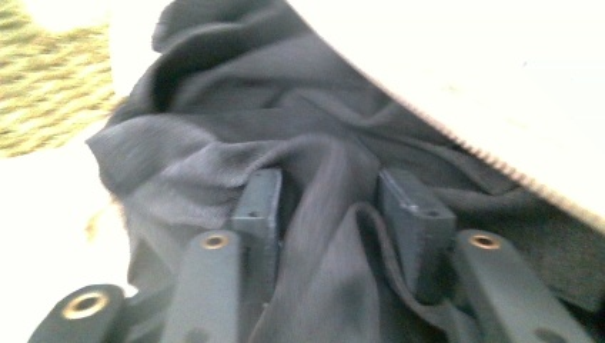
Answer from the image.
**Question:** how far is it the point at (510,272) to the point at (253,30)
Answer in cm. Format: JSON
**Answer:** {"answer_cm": 13.4}

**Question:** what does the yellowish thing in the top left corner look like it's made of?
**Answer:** some kind of woven fibre, maybe straw or yarn

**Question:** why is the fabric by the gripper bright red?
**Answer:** it isn't red, the fabric is dark grey.

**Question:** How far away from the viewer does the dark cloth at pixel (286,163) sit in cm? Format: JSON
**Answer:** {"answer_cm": 11.8}

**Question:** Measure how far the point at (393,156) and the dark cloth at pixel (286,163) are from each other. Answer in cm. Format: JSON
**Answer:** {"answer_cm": 4.7}

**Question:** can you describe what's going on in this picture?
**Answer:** a gripper with dark fingers is reaching down onto a crumpled dark grey cloth, with part of the cloth bunched up between the fingers. the cloth lies on a bright, washed-out white surface, and there's a yellowish woven-looking texture in the top left corner.

